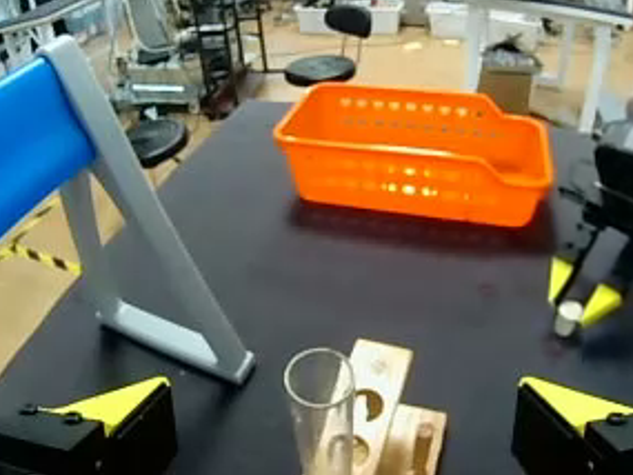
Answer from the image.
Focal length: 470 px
Which object, the spot at pixel <265, 376> or the spot at pixel <269, 473>, has more distance to the camera?
Answer:
the spot at pixel <265, 376>
Relative to the camera, is the spot at pixel <147, 362> nearer than the spot at pixel <314, 200>?
Answer:
yes
Is the spot at pixel <349, 409> nearer to the point the photo was taken from than the spot at pixel <149, 309>?
Answer:
yes
how far is it the spot at pixel <149, 309> to the spot at pixel <147, 362>
No need to be exact.
Answer:
63mm
Find the depth of the spot at pixel <509, 285>. No need to be exact.
Answer:
416mm
